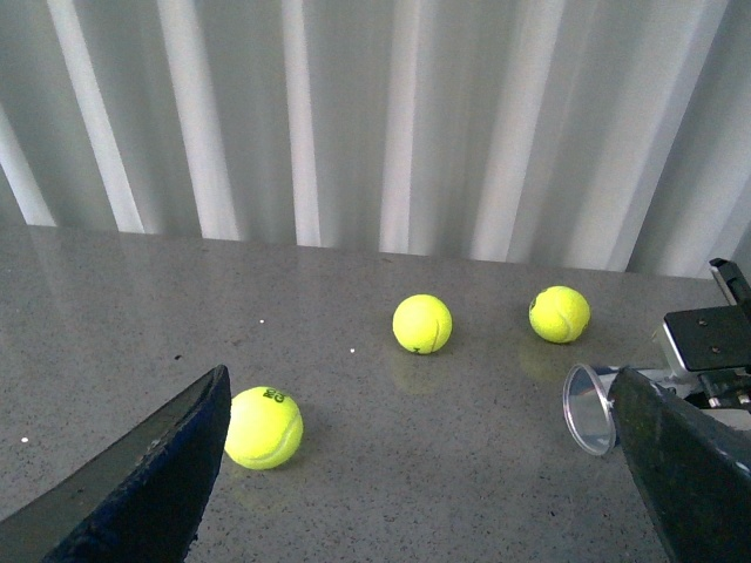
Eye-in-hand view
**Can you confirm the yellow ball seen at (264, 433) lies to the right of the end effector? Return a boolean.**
False

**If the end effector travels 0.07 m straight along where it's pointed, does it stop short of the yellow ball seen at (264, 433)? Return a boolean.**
True

